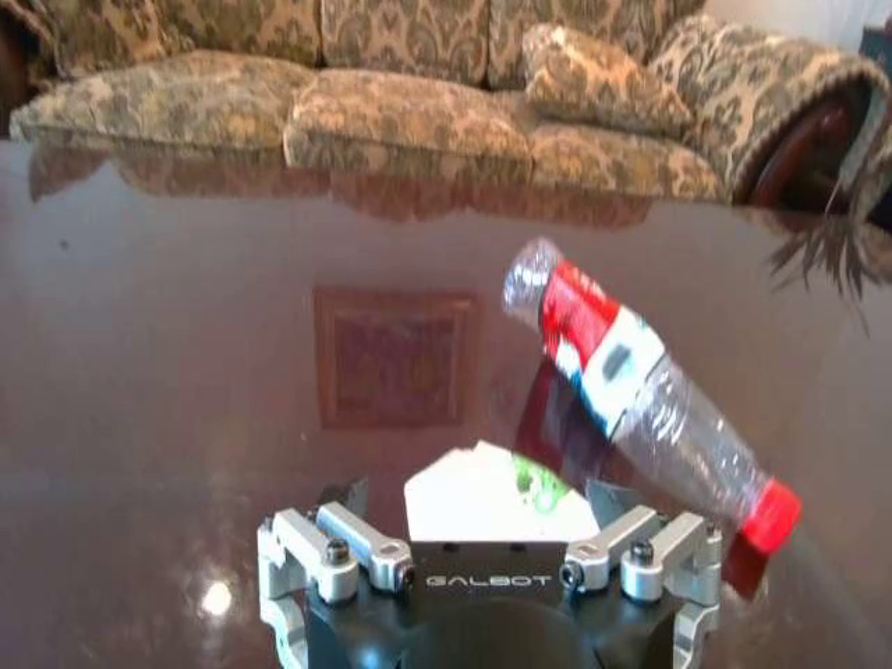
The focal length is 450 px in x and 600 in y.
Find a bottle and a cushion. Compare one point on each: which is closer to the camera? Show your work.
Bottle: at (639, 396), depth ≈ 31.3 cm
Cushion: at (357, 119), depth ≈ 100.0 cm
Compare the depths: 31.3 < 100.0
Answer: bottle
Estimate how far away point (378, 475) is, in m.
0.288
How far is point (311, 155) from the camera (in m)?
0.981
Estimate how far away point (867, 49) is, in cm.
182.3
